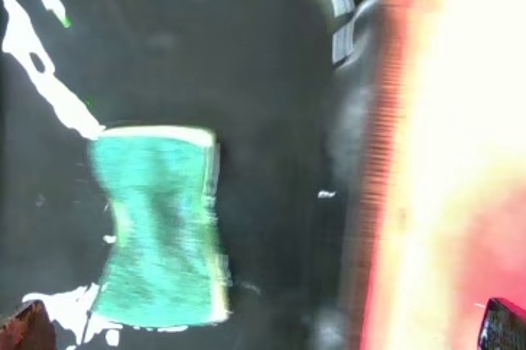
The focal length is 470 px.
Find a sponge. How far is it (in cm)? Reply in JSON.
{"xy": [156, 162], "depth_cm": 20.3}
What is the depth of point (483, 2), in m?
0.235
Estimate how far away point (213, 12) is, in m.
0.230
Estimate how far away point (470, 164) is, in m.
0.238
